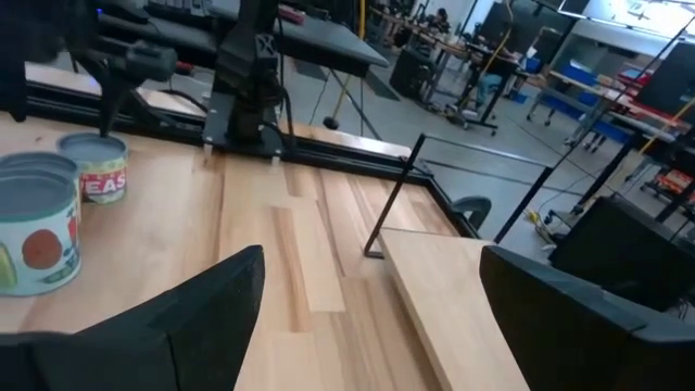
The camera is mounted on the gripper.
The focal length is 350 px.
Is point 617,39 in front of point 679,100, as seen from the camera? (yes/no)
No

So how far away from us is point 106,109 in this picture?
33.3 centimeters

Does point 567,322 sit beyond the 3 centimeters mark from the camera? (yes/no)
Yes

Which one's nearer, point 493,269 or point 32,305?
Point 493,269

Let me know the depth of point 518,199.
311.9 centimeters

